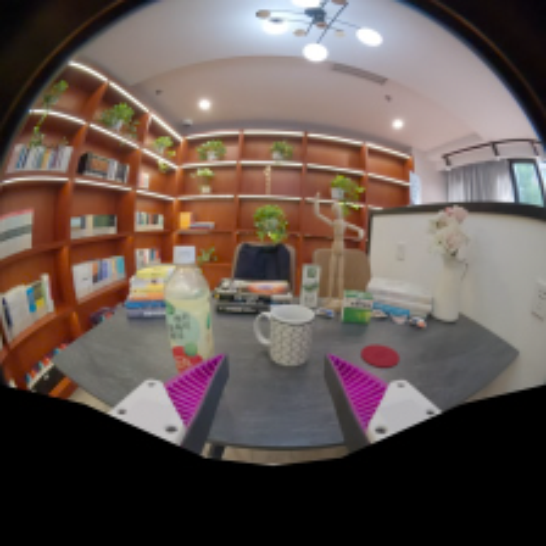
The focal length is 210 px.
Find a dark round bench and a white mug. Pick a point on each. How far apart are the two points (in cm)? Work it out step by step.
Dark round bench: pixel (379, 357), depth ~ 38.0 cm
White mug: pixel (288, 335), depth ~ 35.2 cm
Difference in the image plane ~ 20.6 cm
Depth difference = 38.0 - 35.2 = 2.8 cm
Straight-line distance = sqrt(difference in the image plane**2 + depth difference**2) = sqrt(20.6**2 + 2.8**2) = 20.8 cm
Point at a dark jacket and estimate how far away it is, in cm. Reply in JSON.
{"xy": [264, 257], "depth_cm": 127.2}
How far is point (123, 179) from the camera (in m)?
1.499
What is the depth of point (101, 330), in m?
0.386
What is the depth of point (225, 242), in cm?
273.9
